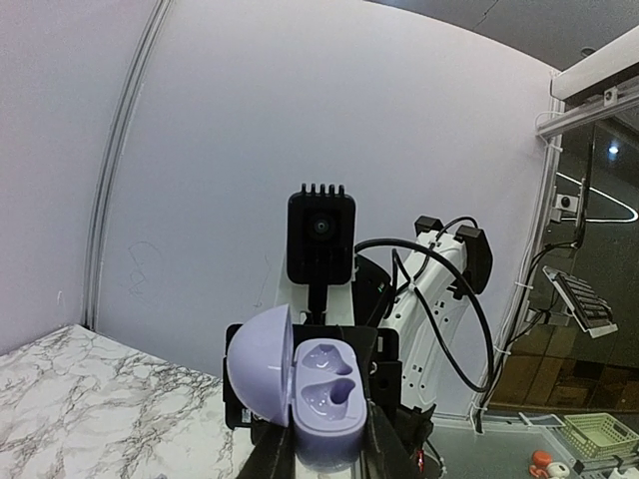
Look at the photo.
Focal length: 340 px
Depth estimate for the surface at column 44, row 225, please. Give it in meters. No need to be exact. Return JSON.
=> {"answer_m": 0.54}
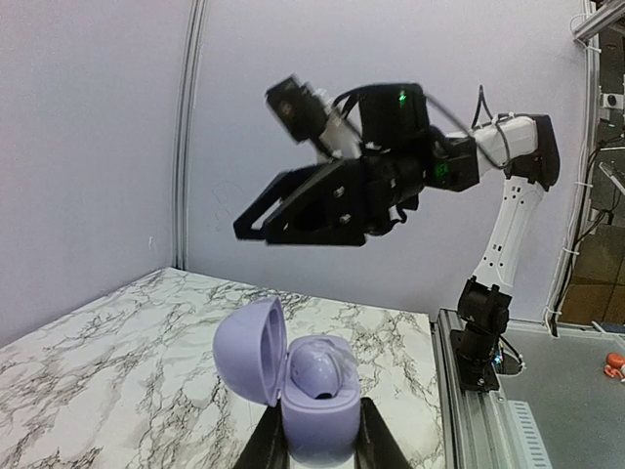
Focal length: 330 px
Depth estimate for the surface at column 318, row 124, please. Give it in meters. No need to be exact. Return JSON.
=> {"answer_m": 0.25}
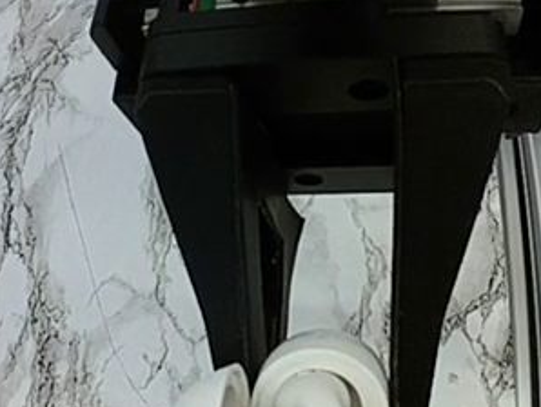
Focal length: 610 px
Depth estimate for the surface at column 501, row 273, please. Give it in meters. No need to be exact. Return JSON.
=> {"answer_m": 0.34}
